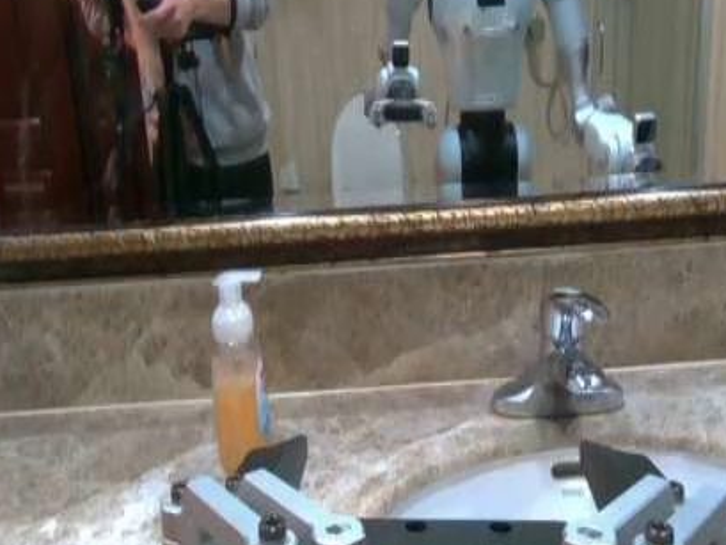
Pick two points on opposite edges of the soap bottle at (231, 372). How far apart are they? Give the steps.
Real span: about 4.5 cm
Edges: (214, 374), (262, 370)
Span in pixels = sqrt((262 - 214)^2 + (374 - 370)^2) = 48 px
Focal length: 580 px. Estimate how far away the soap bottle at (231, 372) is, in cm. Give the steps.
Depth = focal length * real span / span in pixels = 580 * 4.5 / 48 = 54.4 cm
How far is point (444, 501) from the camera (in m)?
0.57
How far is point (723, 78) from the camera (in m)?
2.12
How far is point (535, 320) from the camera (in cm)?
73.0
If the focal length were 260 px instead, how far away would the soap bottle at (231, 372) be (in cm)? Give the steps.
Depth = focal length * real span / span in pixels = 260 * 4.5 / 48 = 24.4 cm
